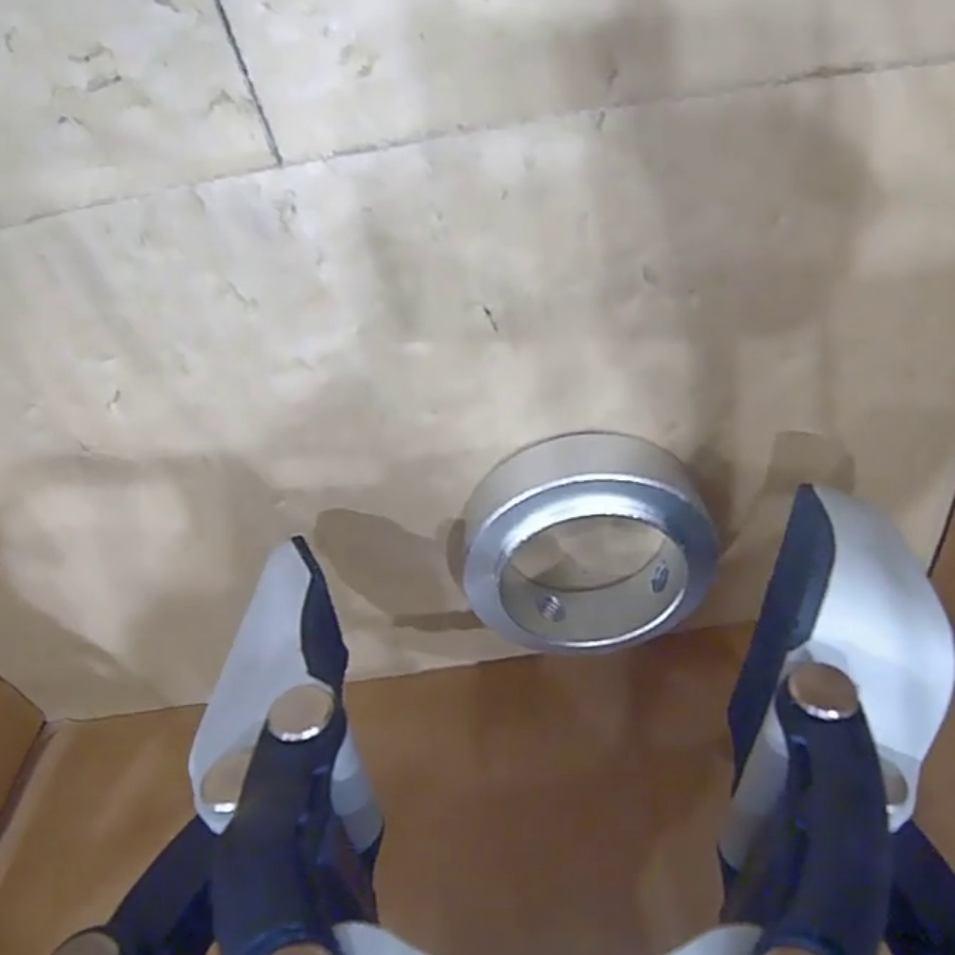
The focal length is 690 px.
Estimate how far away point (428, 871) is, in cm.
14.1
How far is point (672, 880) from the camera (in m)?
0.134
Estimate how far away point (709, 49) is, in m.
0.088
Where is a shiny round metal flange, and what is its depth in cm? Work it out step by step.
Position in the image: (587, 475)
Edge pixels: (466, 542), (716, 542)
Size in the image = 716 − 466 = 250 px
True size ≈ 4.8 cm
Depth = focal length × true size / size in the image = 690 × 4.8 / 250 = 13.2 cm
